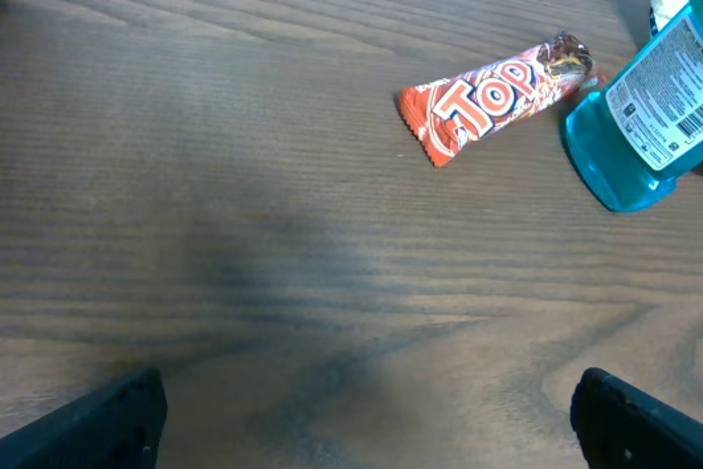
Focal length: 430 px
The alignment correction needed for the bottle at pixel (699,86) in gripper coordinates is 0.163 metres to the right and 0.048 metres up.
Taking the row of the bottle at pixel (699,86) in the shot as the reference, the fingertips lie below it.
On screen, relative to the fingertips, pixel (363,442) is lower.
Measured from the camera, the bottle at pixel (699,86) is 0.207 metres away.
